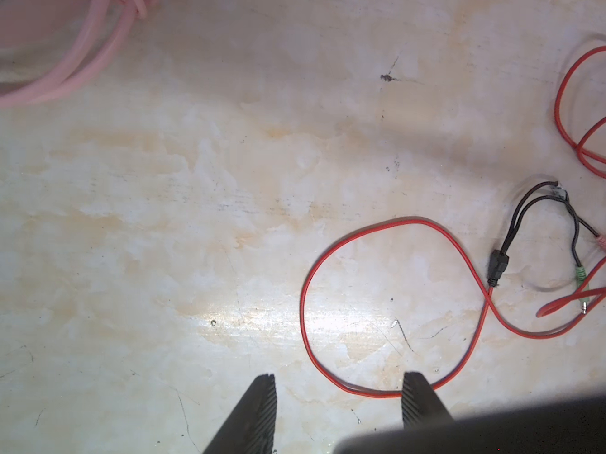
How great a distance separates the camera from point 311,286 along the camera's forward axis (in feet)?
0.773

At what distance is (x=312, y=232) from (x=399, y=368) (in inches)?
5.58

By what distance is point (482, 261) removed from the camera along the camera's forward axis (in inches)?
9.61

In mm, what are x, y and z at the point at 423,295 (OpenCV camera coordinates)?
(102, 54, 247)

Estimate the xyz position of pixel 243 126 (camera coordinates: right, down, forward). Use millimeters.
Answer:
(-38, -62, 205)

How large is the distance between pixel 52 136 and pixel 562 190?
0.368m

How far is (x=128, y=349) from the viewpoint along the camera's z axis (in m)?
0.234

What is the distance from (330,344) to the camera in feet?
0.818

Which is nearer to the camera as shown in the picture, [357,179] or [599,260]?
[357,179]

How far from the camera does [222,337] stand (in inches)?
9.39

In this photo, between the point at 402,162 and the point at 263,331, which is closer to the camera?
the point at 402,162

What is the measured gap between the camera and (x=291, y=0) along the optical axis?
0.189 m

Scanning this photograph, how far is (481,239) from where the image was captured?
0.239 meters

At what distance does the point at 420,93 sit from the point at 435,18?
0.047 m

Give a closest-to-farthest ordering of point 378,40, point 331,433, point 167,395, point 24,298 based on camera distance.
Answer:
point 378,40 → point 24,298 → point 167,395 → point 331,433

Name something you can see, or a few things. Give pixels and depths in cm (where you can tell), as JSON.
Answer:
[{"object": "red cord", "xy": [304, 290]}, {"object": "counter", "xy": [131, 243], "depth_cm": 21.6}]

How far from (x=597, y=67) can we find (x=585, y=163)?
71 mm

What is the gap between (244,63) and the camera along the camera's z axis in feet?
0.643
